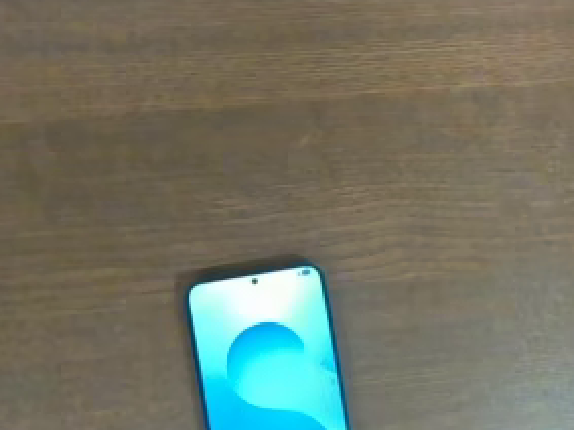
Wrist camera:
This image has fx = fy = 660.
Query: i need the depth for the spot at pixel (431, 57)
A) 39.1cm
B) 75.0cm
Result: A
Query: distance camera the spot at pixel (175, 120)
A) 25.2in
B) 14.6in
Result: B
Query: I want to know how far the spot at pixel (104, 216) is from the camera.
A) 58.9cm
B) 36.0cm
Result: B
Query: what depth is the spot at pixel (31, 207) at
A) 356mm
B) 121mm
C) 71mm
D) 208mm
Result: A
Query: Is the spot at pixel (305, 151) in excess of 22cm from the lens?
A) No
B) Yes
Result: B
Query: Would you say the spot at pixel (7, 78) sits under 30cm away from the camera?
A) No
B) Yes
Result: A
